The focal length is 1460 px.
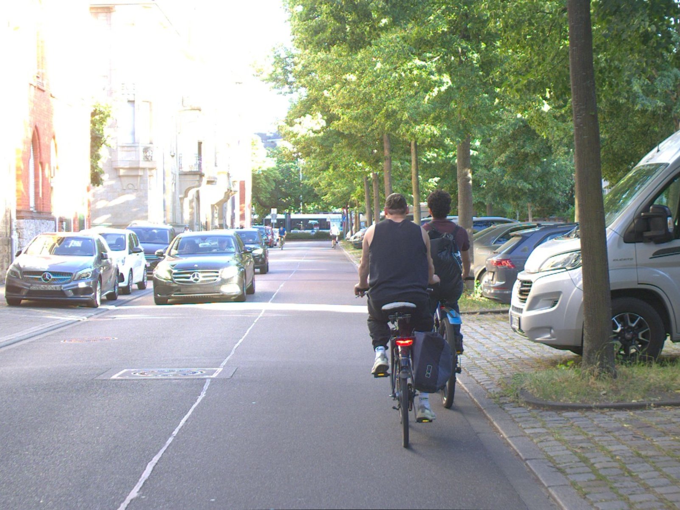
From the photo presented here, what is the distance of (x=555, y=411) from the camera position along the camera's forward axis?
36.9 ft

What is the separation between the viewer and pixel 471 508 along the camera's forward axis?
7854 millimetres

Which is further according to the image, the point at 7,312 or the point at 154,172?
the point at 154,172

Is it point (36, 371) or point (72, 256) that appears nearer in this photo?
point (36, 371)

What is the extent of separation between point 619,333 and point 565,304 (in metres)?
2.12

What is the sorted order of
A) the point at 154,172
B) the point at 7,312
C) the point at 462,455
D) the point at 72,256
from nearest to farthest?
the point at 462,455, the point at 7,312, the point at 72,256, the point at 154,172

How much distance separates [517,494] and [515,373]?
5.95 metres

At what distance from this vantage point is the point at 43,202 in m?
39.4

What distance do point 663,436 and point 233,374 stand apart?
524 centimetres

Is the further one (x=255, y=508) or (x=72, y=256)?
(x=72, y=256)

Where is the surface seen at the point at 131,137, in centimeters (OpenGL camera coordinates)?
(-969, 546, -6785)

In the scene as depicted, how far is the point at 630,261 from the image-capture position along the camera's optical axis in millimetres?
13878

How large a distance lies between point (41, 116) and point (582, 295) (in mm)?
27759

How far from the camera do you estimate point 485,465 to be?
9.09 m

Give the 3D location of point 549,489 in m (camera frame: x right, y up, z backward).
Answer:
(1.21, -1.35, -8.42)

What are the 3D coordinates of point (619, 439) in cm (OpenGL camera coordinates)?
(187, -123, -975)

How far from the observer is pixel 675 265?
13.9m

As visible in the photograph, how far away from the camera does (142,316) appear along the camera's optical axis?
2498 cm

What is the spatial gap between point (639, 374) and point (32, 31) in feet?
95.8

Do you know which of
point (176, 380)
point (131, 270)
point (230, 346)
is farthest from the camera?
point (131, 270)

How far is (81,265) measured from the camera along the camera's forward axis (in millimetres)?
28062

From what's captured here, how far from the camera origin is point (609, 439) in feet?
32.6

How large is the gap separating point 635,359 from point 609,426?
3.51 metres
